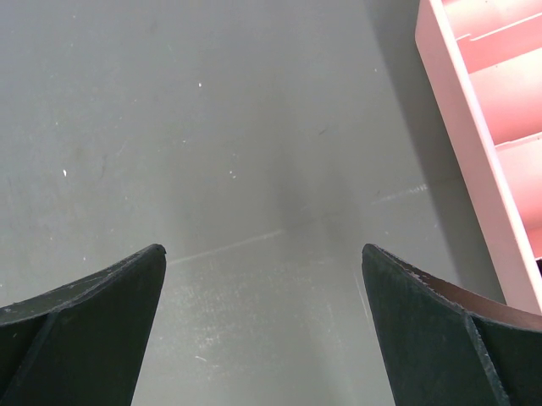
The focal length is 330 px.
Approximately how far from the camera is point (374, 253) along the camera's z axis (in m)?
0.134

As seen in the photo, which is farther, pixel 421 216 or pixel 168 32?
pixel 168 32

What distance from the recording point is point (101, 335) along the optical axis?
0.092m

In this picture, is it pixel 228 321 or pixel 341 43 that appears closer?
pixel 341 43

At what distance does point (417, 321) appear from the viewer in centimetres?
9.6

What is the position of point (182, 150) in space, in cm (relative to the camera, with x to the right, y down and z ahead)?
(-8.0, -5.0, 29.9)

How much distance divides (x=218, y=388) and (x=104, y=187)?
216 mm

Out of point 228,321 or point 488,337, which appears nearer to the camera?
point 488,337

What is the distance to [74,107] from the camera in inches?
12.99

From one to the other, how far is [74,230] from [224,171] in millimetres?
173

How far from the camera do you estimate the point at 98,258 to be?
12.75 inches

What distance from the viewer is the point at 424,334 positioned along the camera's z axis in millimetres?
91

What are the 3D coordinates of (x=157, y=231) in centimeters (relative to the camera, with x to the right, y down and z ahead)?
(-10.5, 2.4, 30.6)

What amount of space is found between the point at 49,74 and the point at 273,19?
0.240m

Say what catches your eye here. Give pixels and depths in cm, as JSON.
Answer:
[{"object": "pink tray", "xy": [474, 101], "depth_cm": 16.3}]

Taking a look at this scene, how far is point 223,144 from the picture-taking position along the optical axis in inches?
11.35

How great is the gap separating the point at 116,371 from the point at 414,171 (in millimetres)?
227

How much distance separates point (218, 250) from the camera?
0.952ft
